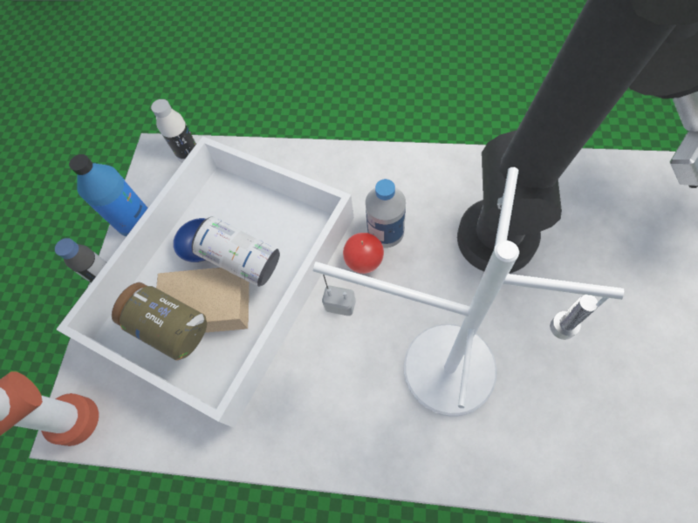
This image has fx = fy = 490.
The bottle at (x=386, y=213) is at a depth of 75.6 cm.
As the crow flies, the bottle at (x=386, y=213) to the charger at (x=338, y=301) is 22.8 cm.
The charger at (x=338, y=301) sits 57.5 cm from the camera.
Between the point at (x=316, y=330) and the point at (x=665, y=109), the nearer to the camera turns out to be the point at (x=316, y=330).
